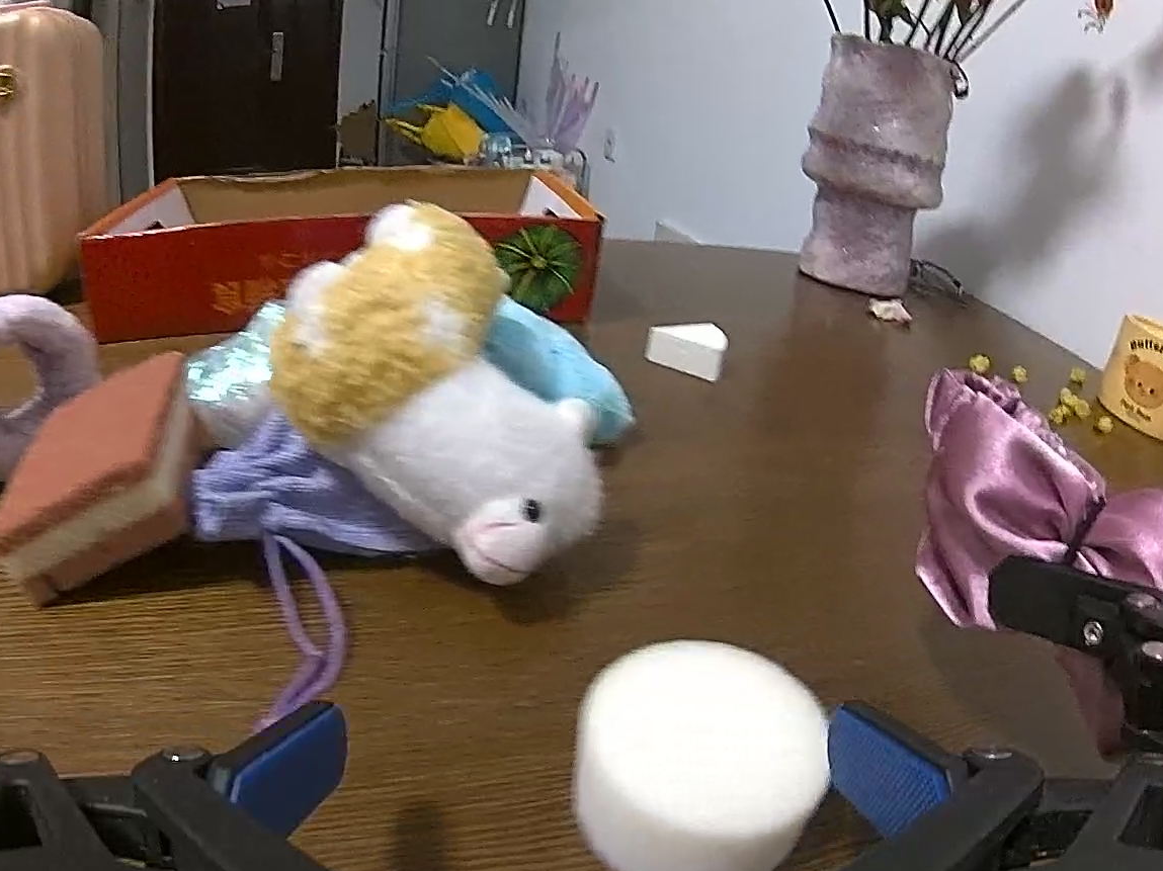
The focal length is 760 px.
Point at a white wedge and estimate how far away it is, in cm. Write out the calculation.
Position in the image: (688, 348)
Edges: (646, 336), (724, 356)
Size in the image = sqrt((724 - 646)^2 + (356 - 336)^2) = 81 px
True size ≈ 4.6 cm
Depth = focal length * true size / size in the image = 760 * 4.6 / 81 = 43.2 cm
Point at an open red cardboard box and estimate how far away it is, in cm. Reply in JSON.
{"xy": [180, 278], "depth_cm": 38.6}
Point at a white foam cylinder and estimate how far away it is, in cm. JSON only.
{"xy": [699, 792], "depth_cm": 14.9}
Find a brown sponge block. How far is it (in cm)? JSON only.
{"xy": [96, 474], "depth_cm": 19.6}
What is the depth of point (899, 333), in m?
0.55
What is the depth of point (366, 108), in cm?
372.2
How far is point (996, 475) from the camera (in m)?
0.17
